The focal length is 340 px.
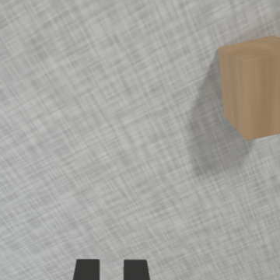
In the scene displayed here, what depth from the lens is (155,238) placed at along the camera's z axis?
0.261m

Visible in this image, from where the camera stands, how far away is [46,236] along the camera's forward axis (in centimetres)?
25.2

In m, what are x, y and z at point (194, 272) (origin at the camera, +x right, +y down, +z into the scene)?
(0.045, 0.110, 0.279)

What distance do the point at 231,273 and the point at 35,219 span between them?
0.545 ft

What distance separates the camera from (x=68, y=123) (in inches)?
8.52

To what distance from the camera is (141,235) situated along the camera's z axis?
258 mm

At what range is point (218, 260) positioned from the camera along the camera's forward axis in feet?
0.902

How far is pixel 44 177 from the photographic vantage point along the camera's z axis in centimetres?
23.1

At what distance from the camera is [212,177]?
0.242 m

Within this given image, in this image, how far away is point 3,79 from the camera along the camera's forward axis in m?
0.202

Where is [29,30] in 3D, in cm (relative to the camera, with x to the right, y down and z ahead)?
(-6.3, -6.2, 19.2)

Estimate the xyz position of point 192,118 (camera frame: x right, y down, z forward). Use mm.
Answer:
(34, -14, 222)

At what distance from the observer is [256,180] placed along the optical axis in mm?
246
